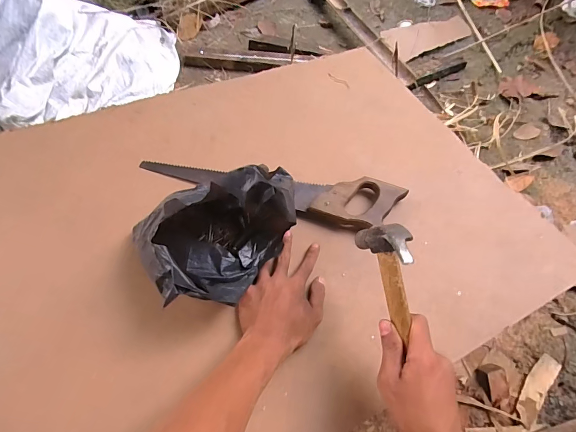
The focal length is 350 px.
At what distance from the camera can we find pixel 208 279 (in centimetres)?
44.9

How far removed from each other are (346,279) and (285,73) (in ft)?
1.565

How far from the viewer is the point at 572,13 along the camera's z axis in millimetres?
1519

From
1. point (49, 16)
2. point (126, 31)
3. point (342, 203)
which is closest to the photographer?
point (342, 203)

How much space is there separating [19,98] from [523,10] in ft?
6.452

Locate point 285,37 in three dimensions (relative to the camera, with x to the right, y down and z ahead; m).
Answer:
(-0.010, -0.710, 1.404)

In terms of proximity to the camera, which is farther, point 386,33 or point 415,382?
point 386,33

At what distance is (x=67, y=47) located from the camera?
112.0cm

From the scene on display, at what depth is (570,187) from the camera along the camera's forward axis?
103.4 cm

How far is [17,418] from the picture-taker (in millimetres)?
388

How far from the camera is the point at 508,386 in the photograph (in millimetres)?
731

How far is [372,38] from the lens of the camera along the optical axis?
128.2 cm

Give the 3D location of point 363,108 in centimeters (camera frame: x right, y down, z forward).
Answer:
(15.7, -22.3, 73.3)

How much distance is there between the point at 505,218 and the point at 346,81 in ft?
1.370

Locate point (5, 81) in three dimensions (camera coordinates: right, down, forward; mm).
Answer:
(-862, -411, 1095)

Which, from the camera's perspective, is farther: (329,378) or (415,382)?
(329,378)

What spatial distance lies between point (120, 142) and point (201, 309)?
1.088 ft

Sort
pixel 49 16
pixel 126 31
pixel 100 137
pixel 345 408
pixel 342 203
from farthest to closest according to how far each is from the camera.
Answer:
pixel 126 31, pixel 49 16, pixel 100 137, pixel 342 203, pixel 345 408

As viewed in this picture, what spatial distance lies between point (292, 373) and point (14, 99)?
3.670ft

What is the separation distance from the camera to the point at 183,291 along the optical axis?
39.1 centimetres

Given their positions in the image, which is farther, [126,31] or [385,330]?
[126,31]

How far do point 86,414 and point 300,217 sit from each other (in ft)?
1.174

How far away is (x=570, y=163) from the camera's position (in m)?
1.097
